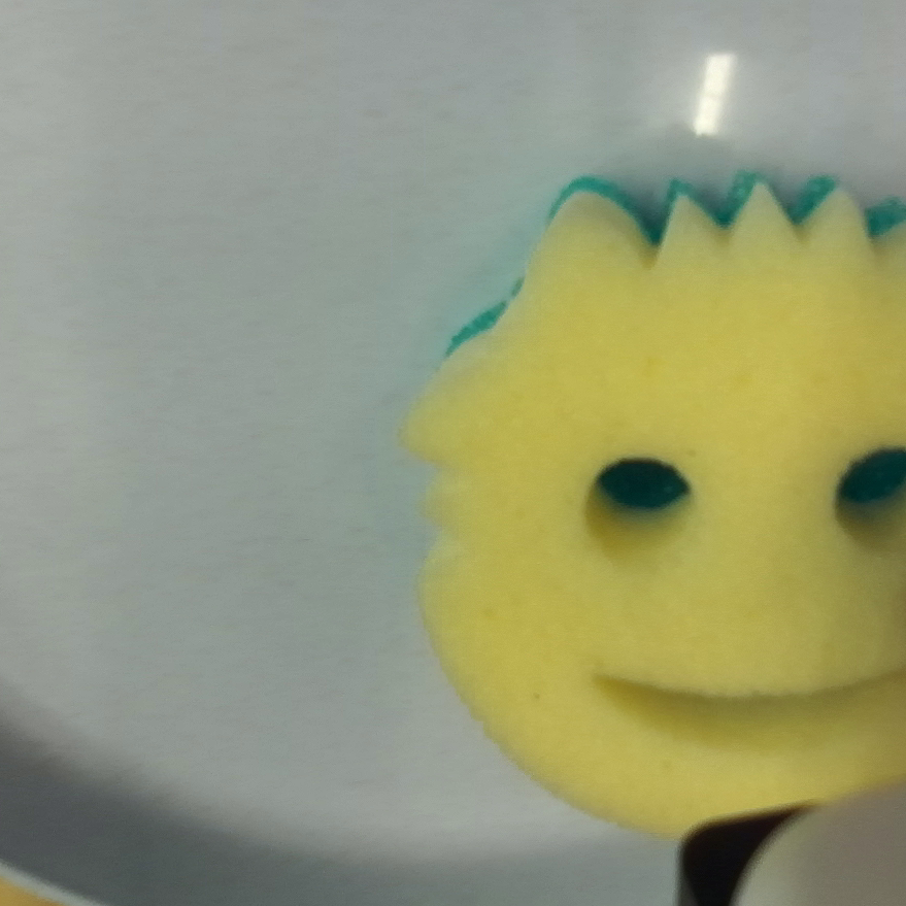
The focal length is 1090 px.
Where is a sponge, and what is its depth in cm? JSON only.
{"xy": [737, 392], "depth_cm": 14.5}
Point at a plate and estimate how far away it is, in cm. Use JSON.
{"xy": [97, 475], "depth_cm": 18.0}
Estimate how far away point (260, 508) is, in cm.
18.8
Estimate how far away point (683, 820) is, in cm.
17.1
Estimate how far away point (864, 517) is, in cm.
16.1
